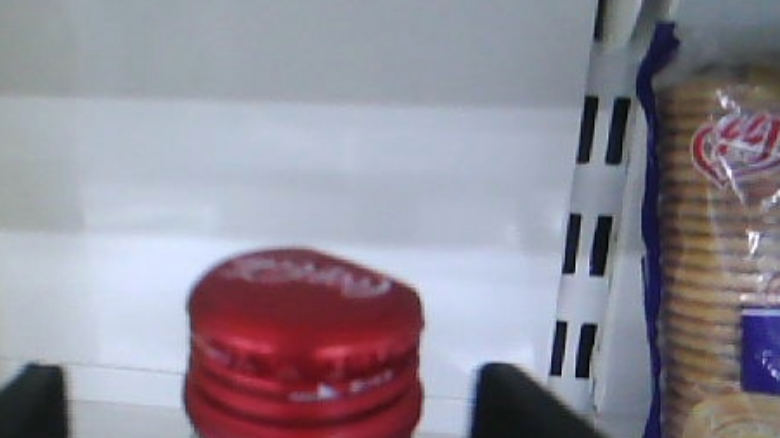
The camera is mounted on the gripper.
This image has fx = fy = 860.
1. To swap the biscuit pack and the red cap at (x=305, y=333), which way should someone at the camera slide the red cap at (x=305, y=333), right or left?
right
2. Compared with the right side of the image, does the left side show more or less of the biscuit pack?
less
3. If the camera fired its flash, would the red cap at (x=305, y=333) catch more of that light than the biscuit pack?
yes
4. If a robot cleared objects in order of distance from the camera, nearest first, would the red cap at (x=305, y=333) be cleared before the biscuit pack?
yes
